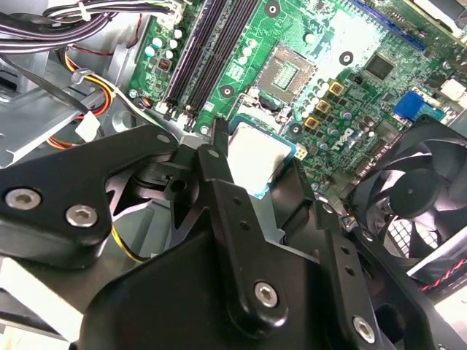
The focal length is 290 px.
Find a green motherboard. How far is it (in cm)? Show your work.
Location: (343, 51)
Edges: (130, 96), (444, 96)
Size in the image = 444 - 130 = 314 px
Actual size: about 27.7 cm
Distance from the camera = focal length * actual size / size in the image = 290 * 27.7 / 314 = 25.6 cm
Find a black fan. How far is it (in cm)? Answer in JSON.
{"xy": [423, 197], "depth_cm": 18.8}
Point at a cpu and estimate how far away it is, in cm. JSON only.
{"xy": [257, 154], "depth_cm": 14.8}
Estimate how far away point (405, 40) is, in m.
0.232
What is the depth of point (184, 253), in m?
0.072
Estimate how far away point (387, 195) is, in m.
0.228
